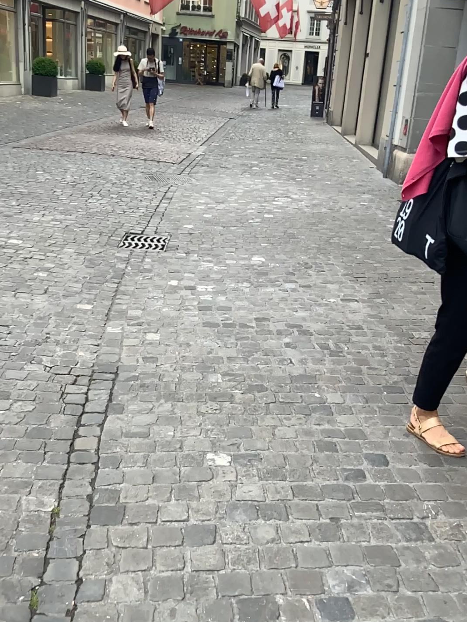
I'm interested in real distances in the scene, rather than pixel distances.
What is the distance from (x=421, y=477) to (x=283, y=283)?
2361mm

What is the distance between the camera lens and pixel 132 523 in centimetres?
213

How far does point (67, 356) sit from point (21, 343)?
28 centimetres

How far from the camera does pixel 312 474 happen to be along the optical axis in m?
2.45

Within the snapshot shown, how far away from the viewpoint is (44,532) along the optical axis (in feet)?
6.74

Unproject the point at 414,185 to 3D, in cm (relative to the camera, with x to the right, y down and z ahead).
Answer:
(63, -44, 244)

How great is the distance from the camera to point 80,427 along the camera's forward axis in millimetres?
2692

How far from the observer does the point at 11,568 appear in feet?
6.21

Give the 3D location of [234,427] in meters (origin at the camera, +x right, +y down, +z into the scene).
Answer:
(0.00, 0.47, 2.76)

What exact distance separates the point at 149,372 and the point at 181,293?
121cm

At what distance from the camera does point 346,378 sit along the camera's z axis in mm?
3269

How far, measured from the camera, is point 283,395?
3068 mm

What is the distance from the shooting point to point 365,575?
1.95m

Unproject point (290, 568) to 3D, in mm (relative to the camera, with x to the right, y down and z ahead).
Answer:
(161, 733, 1959)

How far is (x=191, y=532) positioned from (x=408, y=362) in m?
1.78

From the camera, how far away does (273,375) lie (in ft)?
10.7
